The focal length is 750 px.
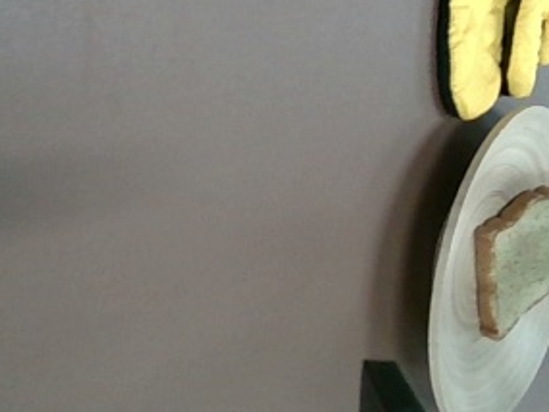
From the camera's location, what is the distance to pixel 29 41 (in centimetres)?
32.4

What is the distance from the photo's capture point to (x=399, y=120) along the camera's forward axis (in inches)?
23.33

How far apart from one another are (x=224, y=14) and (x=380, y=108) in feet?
0.618

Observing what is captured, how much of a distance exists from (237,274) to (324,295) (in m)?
0.104

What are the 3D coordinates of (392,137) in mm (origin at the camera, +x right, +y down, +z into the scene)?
(90, -54, 590)

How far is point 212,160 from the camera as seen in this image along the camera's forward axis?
1.431ft

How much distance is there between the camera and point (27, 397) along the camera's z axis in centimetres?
36.7

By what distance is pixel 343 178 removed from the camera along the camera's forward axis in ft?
1.797

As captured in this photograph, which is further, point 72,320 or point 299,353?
point 299,353

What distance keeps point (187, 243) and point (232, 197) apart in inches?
1.66

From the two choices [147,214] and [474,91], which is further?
[474,91]

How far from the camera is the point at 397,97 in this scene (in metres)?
0.585

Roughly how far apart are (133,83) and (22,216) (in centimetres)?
8.9

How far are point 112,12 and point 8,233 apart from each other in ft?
0.389

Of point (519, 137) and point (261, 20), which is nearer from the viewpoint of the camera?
point (261, 20)

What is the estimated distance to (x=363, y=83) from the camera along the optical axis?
0.543m

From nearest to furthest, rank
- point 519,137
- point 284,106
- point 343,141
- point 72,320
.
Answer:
point 72,320 < point 284,106 < point 343,141 < point 519,137

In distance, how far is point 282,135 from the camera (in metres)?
0.483

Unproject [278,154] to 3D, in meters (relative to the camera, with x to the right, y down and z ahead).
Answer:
(0.002, -0.033, 0.483)

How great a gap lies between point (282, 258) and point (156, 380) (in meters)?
0.121

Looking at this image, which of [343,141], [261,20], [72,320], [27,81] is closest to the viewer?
[27,81]

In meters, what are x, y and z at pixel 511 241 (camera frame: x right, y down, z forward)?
(0.214, 0.030, 0.717)

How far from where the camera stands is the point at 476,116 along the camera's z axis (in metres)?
0.653
